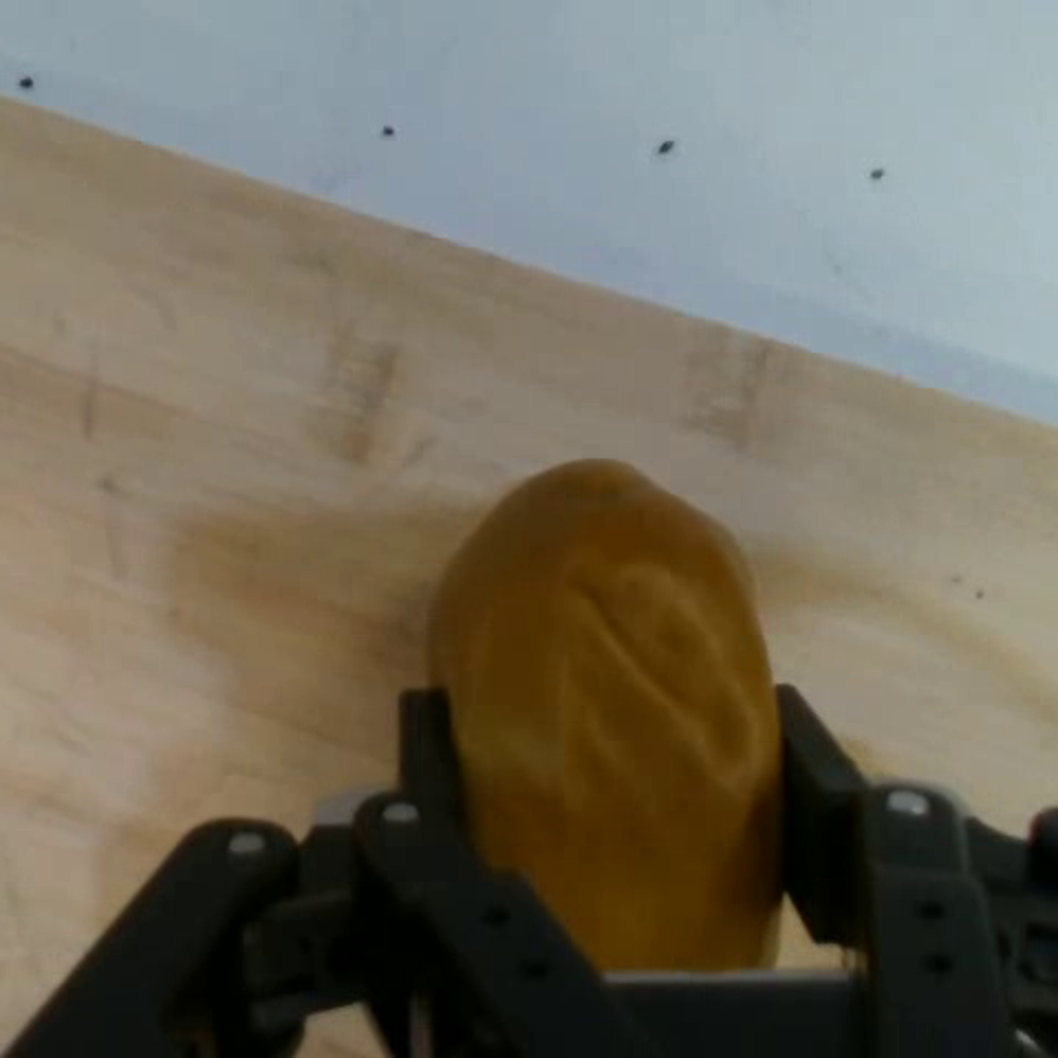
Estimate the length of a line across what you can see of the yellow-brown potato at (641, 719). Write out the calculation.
Actual size ≈ 3.9 cm
Endpoints: (462, 760), (774, 689)
Size in the image = sqrt((774 - 462)^2 + (760 - 689)^2) = 320 px
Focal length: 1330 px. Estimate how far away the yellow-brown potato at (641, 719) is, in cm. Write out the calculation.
Distance from the camera = focal length * actual size / size in the image = 1330 * 3.9 / 320 = 16.2 cm
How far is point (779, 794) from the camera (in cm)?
16.1
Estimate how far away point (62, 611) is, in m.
0.263
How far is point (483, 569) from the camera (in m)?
0.178
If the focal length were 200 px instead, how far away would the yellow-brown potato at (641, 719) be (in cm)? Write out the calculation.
Distance from the camera = focal length * actual size / size in the image = 200 * 3.9 / 320 = 2.4 cm
